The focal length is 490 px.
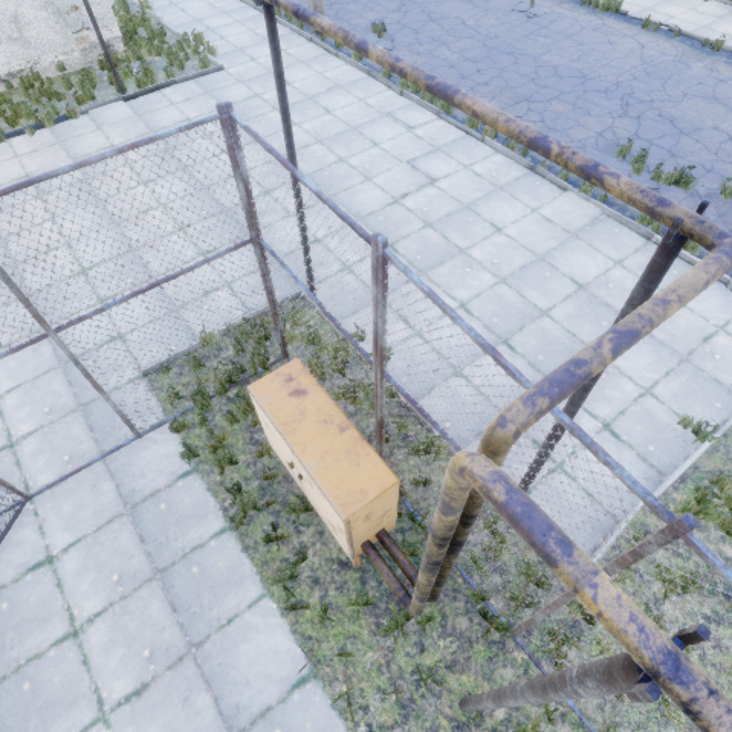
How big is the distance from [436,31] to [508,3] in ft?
11.2

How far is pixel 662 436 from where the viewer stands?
6967mm

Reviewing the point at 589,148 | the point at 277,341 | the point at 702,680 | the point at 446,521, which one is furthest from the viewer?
the point at 589,148

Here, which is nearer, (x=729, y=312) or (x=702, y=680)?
(x=702, y=680)

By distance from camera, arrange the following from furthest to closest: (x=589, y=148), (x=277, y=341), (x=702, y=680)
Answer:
(x=589, y=148) > (x=277, y=341) > (x=702, y=680)

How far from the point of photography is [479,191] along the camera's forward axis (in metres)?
10.4

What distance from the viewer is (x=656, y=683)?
154 centimetres

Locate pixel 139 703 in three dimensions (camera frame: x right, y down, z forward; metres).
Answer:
(-2.42, 3.61, 5.26)

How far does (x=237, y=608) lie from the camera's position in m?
5.78

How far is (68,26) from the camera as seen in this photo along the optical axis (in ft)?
44.5

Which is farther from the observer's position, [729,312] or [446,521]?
[729,312]

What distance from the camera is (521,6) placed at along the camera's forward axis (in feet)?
53.5

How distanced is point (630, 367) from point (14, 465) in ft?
30.3

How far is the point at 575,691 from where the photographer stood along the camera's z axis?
84.7 inches

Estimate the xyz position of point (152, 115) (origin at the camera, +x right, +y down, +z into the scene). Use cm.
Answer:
(-557, -652, 1265)

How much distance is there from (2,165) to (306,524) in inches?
452

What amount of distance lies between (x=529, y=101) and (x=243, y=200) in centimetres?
1039

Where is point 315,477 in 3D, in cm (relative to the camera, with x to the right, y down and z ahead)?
(-47, 103, 453)

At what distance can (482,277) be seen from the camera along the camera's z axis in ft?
29.2

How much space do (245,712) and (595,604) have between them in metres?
5.02

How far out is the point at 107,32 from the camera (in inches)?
559

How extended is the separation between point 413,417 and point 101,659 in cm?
477

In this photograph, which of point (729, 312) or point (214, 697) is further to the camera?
point (729, 312)
